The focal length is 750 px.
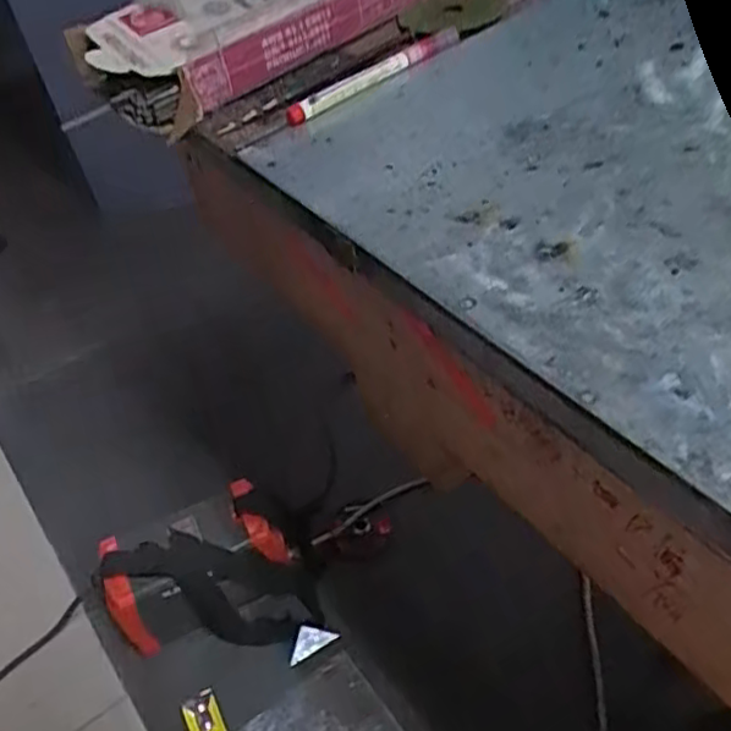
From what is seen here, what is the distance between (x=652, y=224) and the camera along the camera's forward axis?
0.352 m

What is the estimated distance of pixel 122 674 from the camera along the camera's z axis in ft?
3.070

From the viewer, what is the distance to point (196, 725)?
353 mm

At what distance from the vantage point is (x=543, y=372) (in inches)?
11.69

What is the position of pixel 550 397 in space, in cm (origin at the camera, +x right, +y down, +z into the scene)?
(7.4, 1.3, 30.1)

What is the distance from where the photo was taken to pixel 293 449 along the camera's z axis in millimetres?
1671

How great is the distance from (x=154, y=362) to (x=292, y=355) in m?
0.268

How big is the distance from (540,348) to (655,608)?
120 mm

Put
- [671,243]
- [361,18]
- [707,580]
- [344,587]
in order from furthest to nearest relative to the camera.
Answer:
[344,587], [361,18], [671,243], [707,580]

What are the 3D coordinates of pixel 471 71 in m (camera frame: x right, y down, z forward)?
(0.068, -0.190, 0.486)

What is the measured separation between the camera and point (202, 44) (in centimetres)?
47.7

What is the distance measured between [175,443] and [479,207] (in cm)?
136.6

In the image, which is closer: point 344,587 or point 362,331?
point 362,331

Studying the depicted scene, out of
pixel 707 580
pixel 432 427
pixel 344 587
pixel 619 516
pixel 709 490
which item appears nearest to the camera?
pixel 709 490

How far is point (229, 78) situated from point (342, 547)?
67.7 cm

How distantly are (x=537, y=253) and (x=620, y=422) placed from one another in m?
0.104

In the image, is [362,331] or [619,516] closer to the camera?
[619,516]

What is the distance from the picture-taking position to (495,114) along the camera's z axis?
44.1 cm

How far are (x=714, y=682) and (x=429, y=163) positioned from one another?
0.282 metres

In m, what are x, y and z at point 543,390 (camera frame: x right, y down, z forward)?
(0.072, 0.010, 0.303)

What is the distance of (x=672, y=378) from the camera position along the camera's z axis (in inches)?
11.37

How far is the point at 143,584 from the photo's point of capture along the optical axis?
87.1 centimetres
